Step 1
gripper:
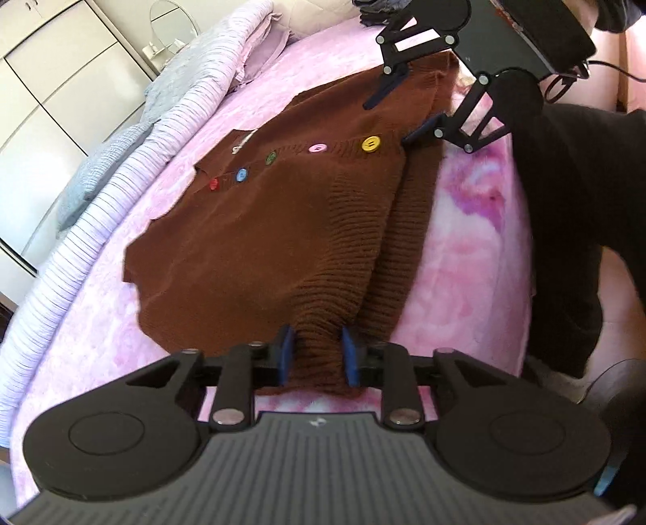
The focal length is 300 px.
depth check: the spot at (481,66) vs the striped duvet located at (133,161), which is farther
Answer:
striped duvet located at (133,161)
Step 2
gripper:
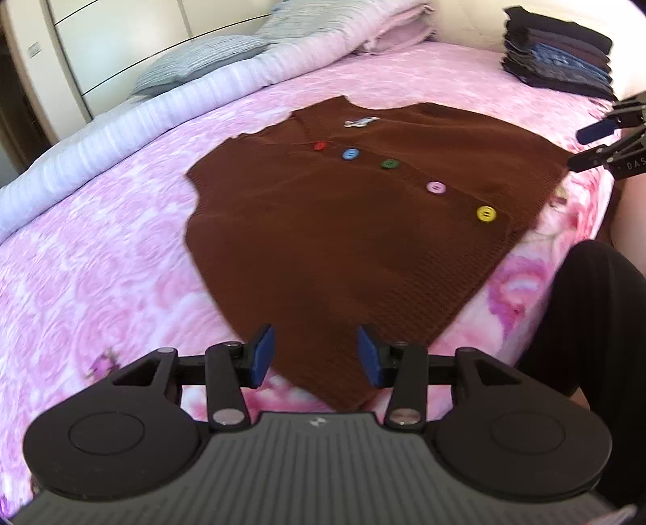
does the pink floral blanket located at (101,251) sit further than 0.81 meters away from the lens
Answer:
No.
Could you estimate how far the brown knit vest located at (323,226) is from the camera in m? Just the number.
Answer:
0.287
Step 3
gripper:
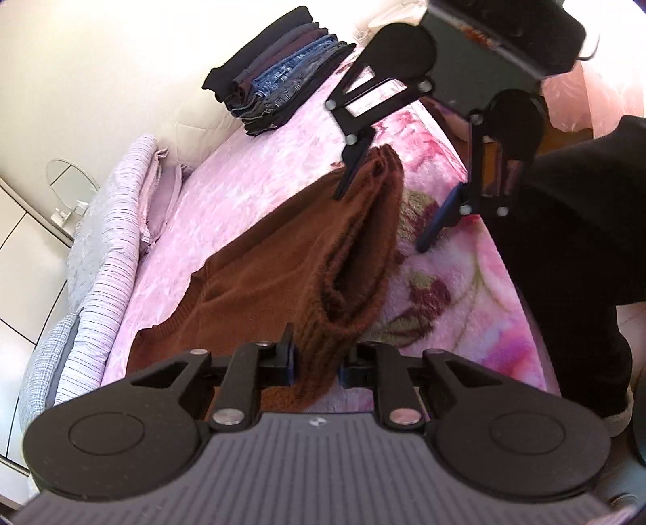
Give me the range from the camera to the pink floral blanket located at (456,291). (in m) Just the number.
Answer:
0.171
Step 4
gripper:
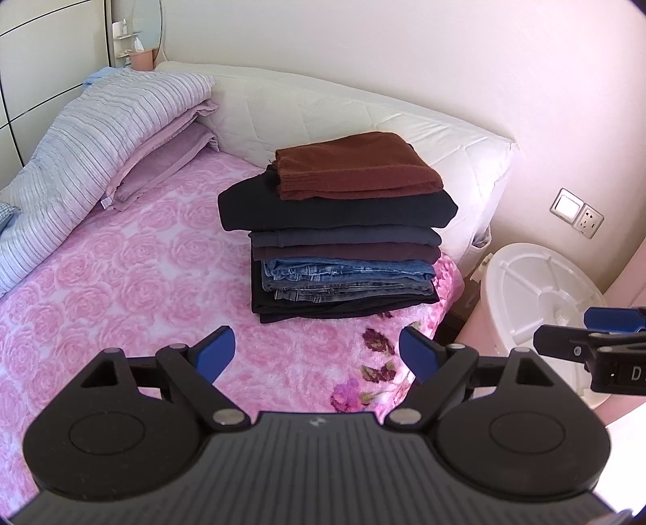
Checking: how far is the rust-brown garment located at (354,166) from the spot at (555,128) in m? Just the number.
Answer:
0.574
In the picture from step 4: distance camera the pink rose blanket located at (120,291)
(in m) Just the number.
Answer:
0.551
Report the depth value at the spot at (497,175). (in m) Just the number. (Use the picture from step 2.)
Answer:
0.297
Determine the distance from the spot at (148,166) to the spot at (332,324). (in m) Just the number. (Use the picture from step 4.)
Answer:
0.729
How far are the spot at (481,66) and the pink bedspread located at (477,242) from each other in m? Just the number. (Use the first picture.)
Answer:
0.124
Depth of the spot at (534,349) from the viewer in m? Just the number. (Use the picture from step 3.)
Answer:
0.121
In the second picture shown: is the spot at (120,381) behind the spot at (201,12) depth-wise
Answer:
No.
